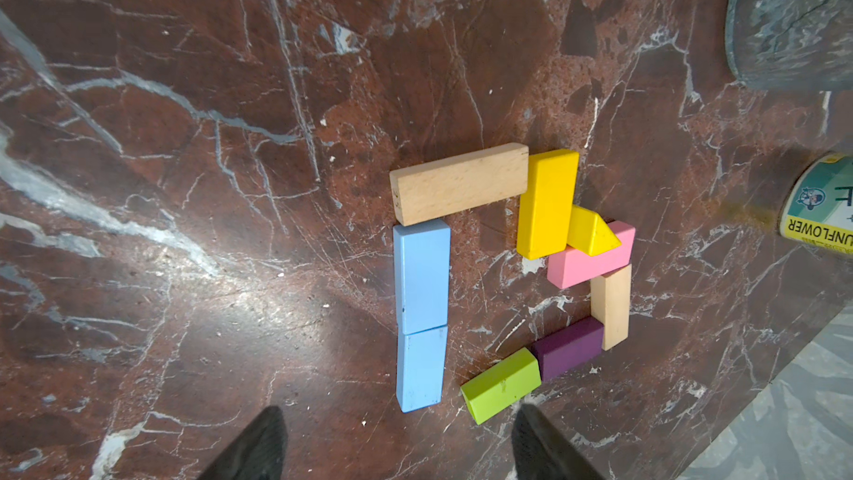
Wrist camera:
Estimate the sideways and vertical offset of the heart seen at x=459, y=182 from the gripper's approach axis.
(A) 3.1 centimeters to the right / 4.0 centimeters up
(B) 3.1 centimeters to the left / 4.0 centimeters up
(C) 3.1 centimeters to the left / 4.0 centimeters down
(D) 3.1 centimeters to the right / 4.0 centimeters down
A
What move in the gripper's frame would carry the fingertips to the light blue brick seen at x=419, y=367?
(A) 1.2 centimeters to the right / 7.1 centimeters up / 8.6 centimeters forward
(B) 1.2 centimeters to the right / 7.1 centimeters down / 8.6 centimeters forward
B
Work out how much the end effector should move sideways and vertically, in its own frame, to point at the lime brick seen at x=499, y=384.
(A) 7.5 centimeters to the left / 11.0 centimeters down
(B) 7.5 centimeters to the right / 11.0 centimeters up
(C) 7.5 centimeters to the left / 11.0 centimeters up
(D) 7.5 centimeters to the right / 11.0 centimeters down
D
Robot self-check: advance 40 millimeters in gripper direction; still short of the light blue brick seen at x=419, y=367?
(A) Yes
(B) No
A
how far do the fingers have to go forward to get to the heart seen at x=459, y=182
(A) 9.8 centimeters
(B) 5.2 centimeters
A
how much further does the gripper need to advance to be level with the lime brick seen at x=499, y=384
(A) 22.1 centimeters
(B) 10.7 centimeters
B
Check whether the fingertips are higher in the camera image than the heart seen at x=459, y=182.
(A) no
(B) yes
A
